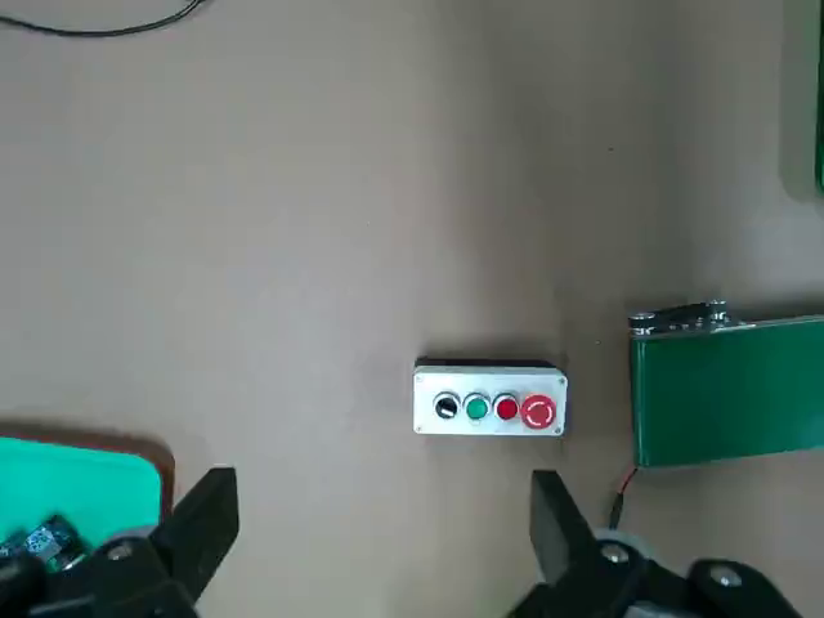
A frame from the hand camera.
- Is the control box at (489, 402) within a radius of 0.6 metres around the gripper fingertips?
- yes
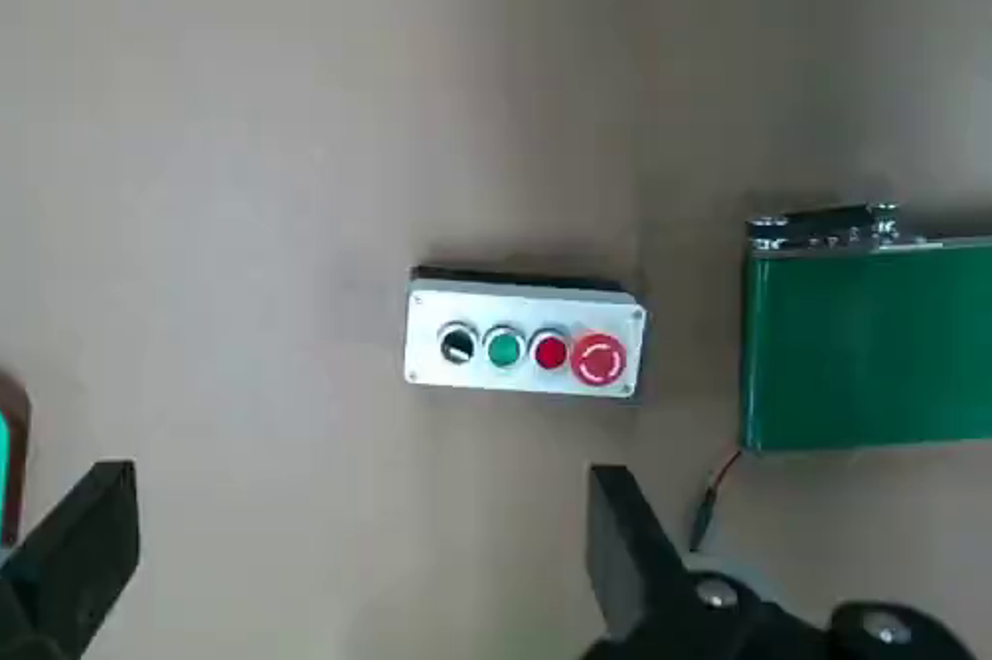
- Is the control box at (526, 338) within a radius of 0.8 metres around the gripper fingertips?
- yes
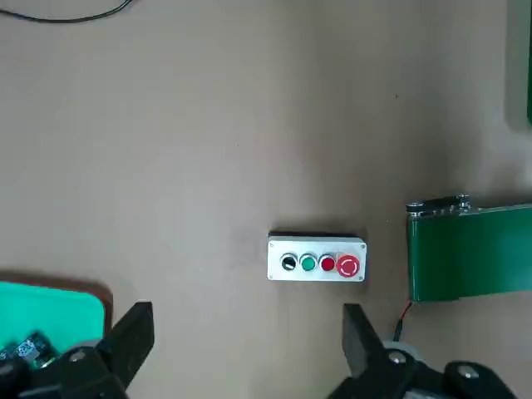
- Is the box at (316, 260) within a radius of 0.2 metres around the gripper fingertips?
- no
